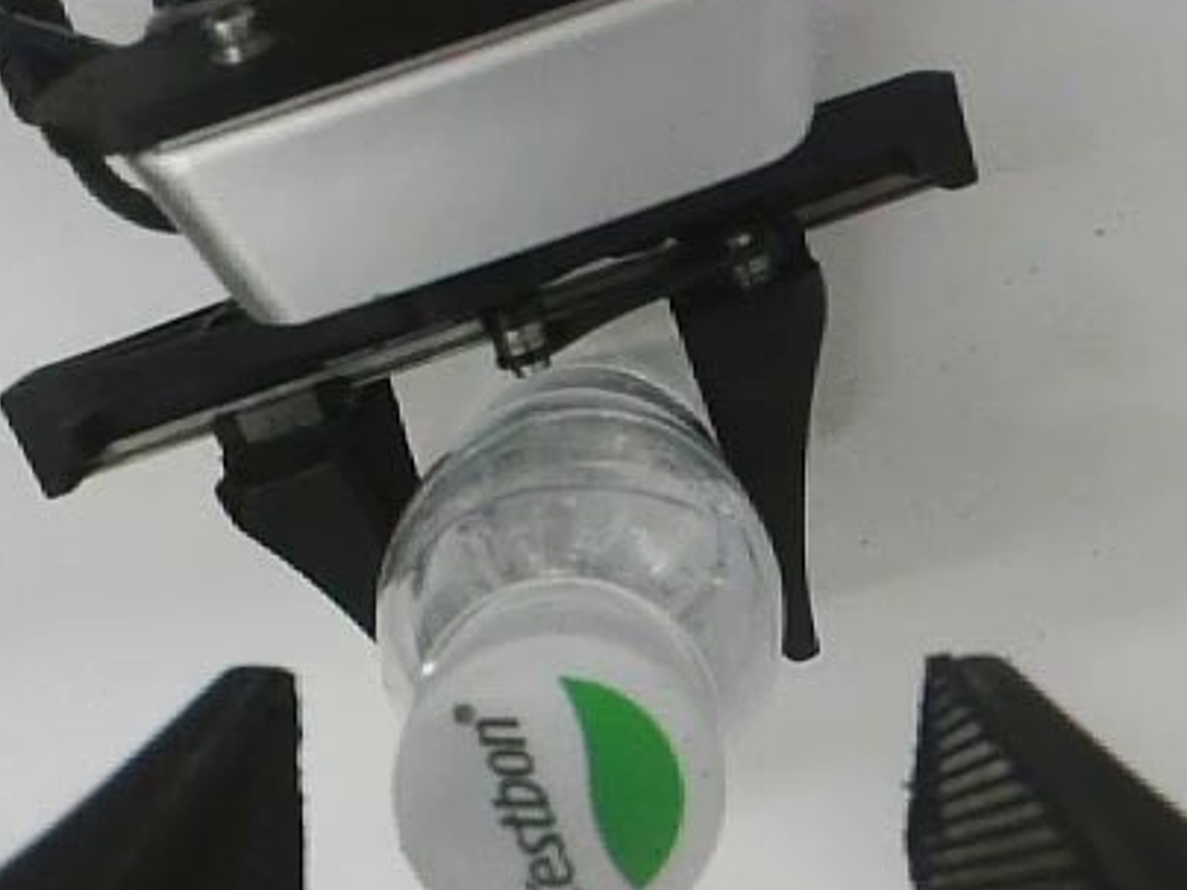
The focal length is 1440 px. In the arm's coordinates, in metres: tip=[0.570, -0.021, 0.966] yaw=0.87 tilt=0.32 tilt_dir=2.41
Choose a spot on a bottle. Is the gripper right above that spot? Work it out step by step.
Bottle: at (527, 741)
Spot straight below the gripper: (610, 716)
Offset right in the image: about -0.007 m
Offset up in the image: about -0.002 m
Image right, in the arm's axes = (cos(yaw), sin(yaw)) = (cos(0.87), sin(0.87)) = (0.645, 0.764)
Image up, in the arm's axes = (-sin(yaw), cos(yaw)) = (-0.764, 0.645)
Move = offset right * image right + offset up * image up = -0.007 * (0.645, 0.764) + (-0.002) * (-0.764, 0.645) = (-0.003, -0.007) m
New position = tip + move = (0.570, -0.021) + (-0.003, -0.007) = (0.567, -0.028) m
Distance to move = sqrt((-0.003)^2 + (-0.007)^2) = 0.008 m
Lined up (within 0.02 m)? 0.008 < 0.02, so yes
